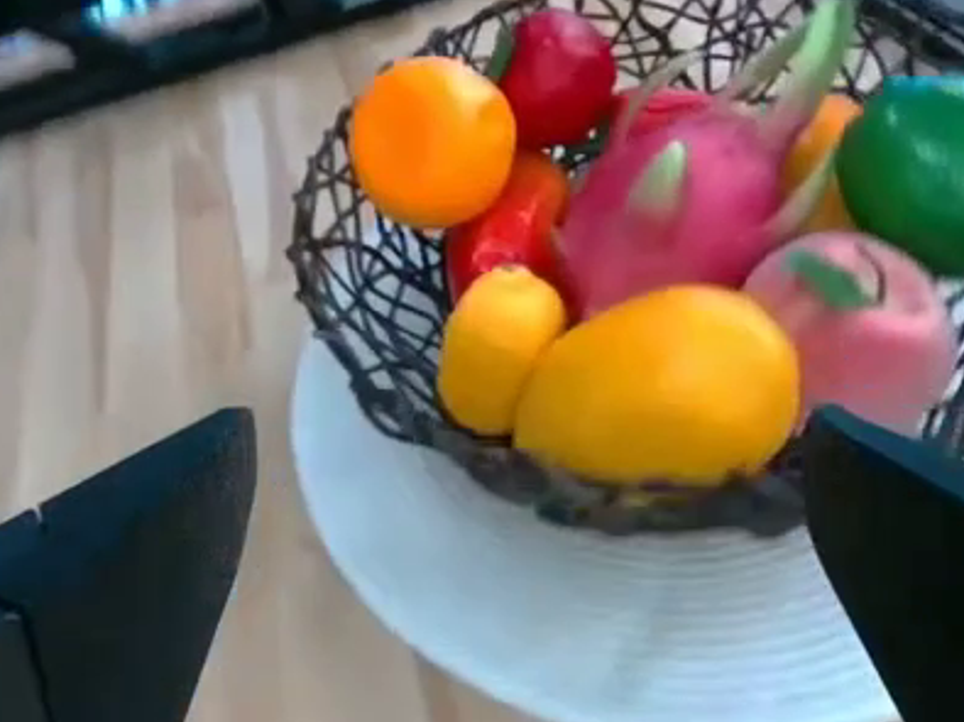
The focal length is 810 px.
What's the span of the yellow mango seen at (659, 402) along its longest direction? around 3.6 inches
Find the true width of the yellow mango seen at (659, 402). around 2.4 inches
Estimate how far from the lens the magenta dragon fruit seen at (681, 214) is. around 11.8 inches
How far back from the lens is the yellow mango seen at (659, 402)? around 9.9 inches
